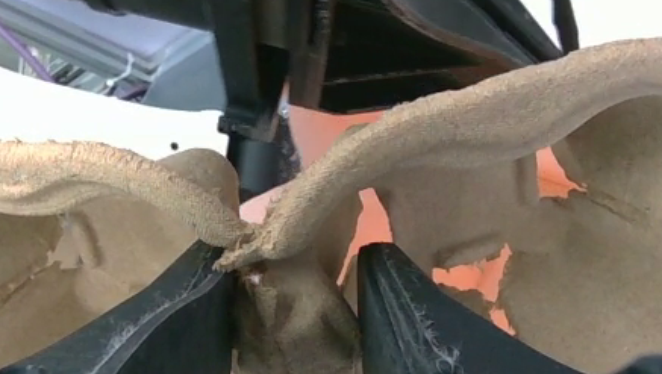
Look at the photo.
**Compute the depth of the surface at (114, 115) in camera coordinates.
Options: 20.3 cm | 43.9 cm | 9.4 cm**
43.9 cm

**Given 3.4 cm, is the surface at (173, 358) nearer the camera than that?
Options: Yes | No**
No

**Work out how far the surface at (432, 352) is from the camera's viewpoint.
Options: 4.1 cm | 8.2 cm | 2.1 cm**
8.2 cm

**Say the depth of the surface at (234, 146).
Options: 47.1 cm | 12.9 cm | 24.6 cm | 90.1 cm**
47.1 cm

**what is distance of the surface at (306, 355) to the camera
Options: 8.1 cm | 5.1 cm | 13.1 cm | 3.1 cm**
13.1 cm

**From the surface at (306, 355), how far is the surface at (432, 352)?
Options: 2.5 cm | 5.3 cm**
5.3 cm

